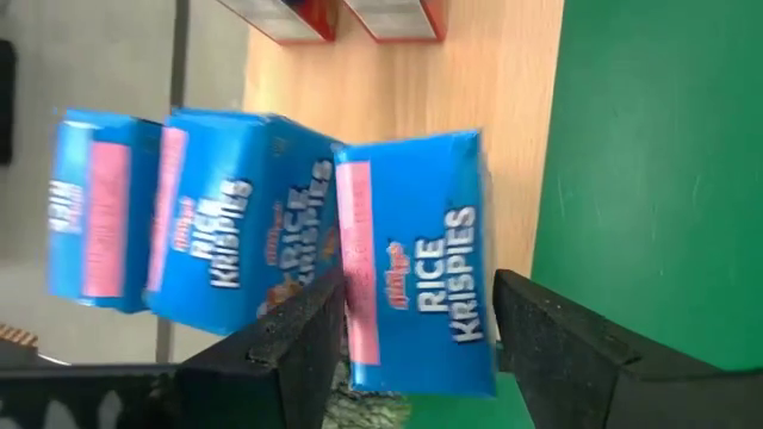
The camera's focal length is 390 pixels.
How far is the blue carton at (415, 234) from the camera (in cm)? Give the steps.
Physical size ≈ 6.4 cm
Endpoints: (412, 140), (420, 393)
Apparent size = sqrt((420 - 412)^2 + (393 - 140)^2) = 253 px
Depth = focal length * physical size / apparent size = 390 * 6.4 / 253 = 9.9 cm
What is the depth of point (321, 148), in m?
0.151
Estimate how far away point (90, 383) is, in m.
0.035
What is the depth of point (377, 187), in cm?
10.0
